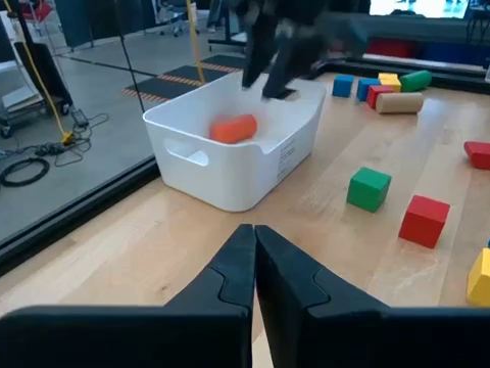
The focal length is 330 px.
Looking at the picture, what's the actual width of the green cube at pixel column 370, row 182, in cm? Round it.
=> 4 centimeters
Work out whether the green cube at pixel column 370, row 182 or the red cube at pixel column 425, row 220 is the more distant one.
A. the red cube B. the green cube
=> B
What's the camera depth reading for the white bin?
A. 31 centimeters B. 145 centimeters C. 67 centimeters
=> A
